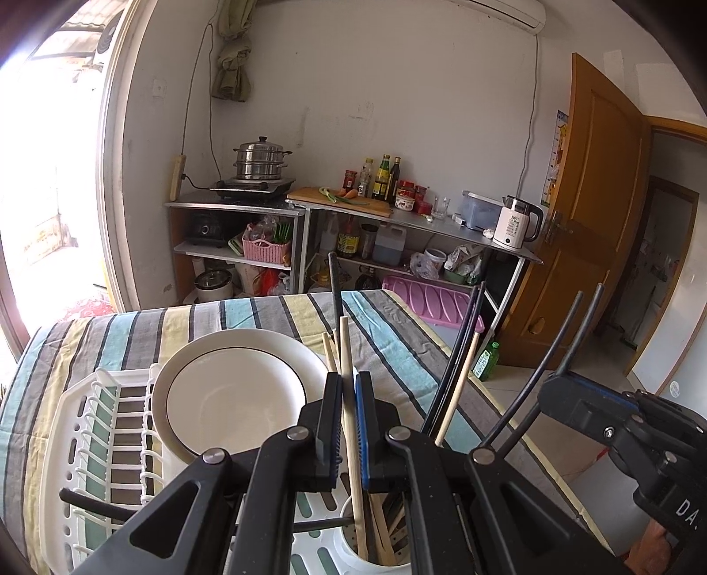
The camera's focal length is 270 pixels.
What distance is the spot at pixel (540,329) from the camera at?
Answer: It's about 1349mm away.
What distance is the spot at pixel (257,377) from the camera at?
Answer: It's about 230mm away.
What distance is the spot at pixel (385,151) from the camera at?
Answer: It's about 1296mm away.
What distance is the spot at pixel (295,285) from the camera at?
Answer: It's about 1288mm away.
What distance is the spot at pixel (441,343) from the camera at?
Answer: It's about 430mm away.
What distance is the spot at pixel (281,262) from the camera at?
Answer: It's about 1201mm away.
